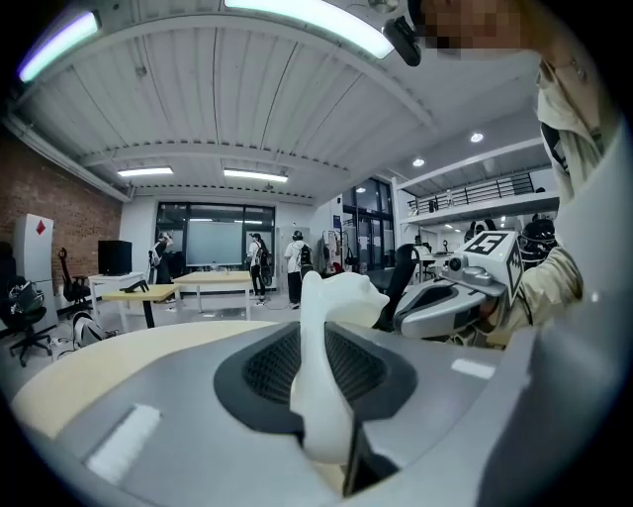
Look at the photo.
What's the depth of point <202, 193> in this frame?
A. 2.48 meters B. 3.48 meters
B
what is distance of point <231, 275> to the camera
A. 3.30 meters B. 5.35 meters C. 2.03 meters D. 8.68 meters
C
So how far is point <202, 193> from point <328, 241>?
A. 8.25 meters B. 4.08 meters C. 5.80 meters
B
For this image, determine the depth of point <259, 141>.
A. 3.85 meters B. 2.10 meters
B
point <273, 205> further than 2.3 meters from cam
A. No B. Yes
B
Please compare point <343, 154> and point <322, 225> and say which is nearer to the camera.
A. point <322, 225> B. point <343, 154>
B
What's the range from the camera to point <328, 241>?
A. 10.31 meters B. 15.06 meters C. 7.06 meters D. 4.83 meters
D
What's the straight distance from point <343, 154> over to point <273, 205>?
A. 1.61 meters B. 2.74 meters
B
